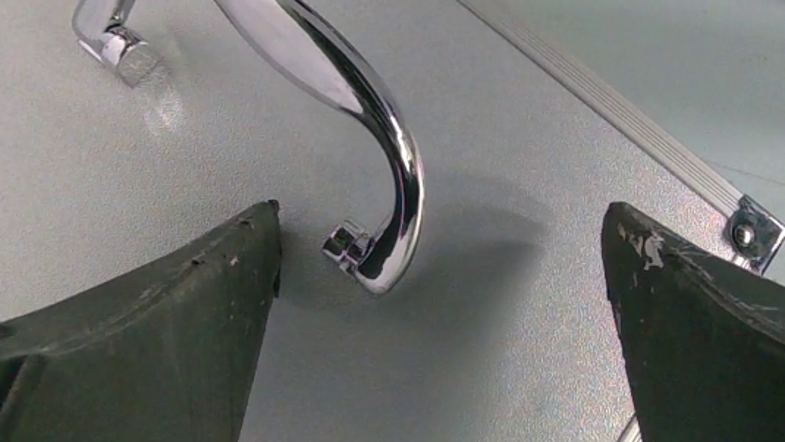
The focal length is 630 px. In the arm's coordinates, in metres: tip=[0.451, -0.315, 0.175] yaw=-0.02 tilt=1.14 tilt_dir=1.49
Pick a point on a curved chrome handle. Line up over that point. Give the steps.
Curved chrome handle: pixel (300, 43)
Where the gripper would land: (434, 223)
Error right in the picture ≈ -0.032 m
Error up in the picture ≈ 0.032 m
Picture right, in the arm's axes = (cos(yaw), sin(yaw)) = (cos(-0.02), sin(-0.02)) = (1.000, -0.020)
Picture up, in the arm's axes = (-sin(yaw), cos(yaw)) = (0.020, 1.000)
Move = error right × picture right + error up × picture up = -0.032 × (1.000, -0.020) + 0.032 × (0.020, 1.000) = (-0.031, 0.033) m
New position = tip + move = (0.451, -0.315) + (-0.031, 0.033) = (0.420, -0.282) m
Distance to move = √((-0.031)² + 0.033²) = 0.045 m
Already lined up (within 0.02 m)? 0.045 ≥ 0.02, so no
